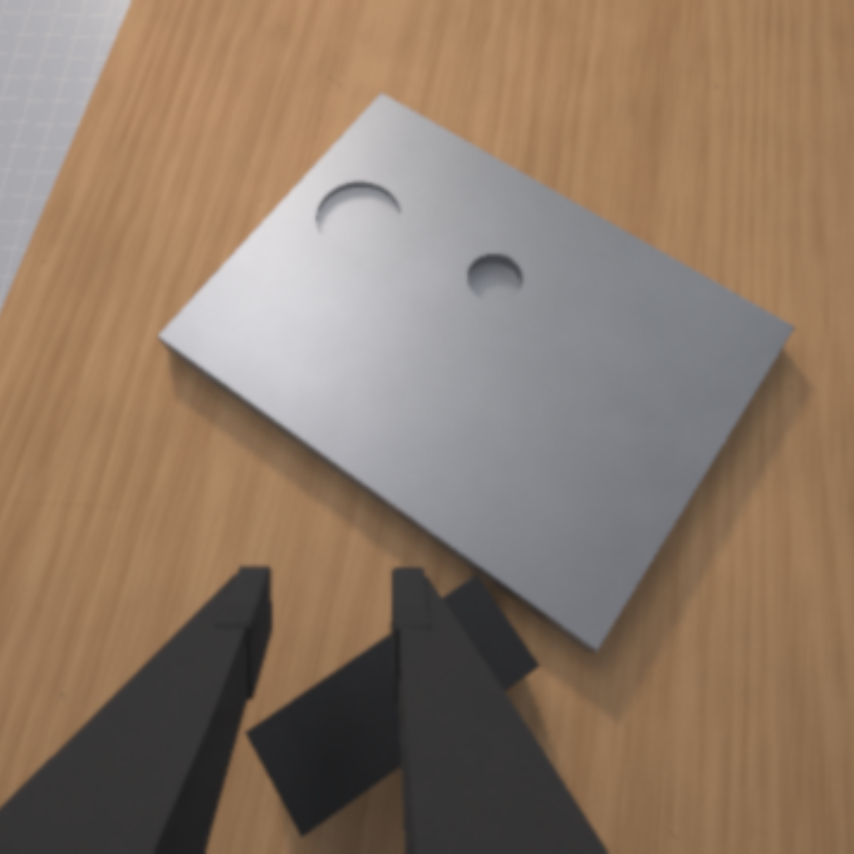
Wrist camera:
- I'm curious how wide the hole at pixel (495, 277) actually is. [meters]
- 0.021 meters.
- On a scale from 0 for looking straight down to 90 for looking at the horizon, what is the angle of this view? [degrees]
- 19 degrees.
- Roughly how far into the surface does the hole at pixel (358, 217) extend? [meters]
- 0.003 meters.
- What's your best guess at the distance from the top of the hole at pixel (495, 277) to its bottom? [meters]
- 0.006 meters.
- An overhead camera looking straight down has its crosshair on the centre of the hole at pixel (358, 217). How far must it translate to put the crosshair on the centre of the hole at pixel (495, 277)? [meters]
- 0.058 meters.
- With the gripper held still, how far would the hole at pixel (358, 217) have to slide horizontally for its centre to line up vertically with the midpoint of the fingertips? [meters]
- 0.149 meters.
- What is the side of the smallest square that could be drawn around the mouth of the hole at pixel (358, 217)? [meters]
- 0.033 meters.
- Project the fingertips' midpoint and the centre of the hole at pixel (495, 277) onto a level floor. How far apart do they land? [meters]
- 0.133 meters.
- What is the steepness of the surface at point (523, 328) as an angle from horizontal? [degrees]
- 0 degrees.
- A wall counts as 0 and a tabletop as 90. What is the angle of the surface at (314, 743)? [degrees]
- 90 degrees.
